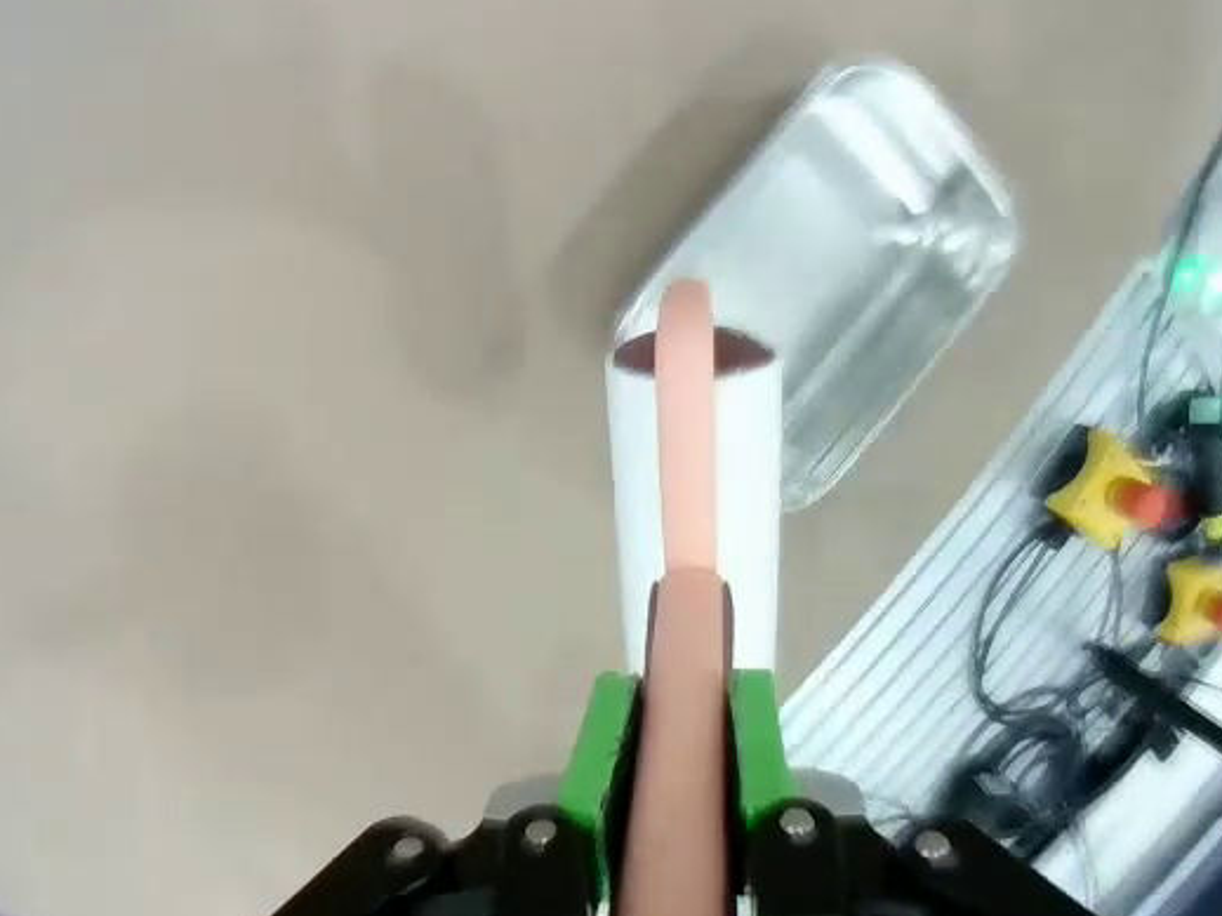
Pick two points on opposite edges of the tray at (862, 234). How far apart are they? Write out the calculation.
True span ≈ 12.3 cm
Edges: (727, 186), (932, 359)
Span in the image = sqrt((932 - 727)^2 + (359 - 186)^2) = 268 px
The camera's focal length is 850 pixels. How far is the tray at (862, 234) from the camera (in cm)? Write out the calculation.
Distance = focal length * true span / span in the image = 850 * 12.3 / 268 = 39.0 cm
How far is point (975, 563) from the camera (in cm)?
70.3
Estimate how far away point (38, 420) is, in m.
0.30
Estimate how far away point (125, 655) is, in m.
0.35
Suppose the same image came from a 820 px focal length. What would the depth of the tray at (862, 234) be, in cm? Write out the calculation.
Distance = focal length * true span / span in the image = 820 * 12.3 / 268 = 37.6 cm
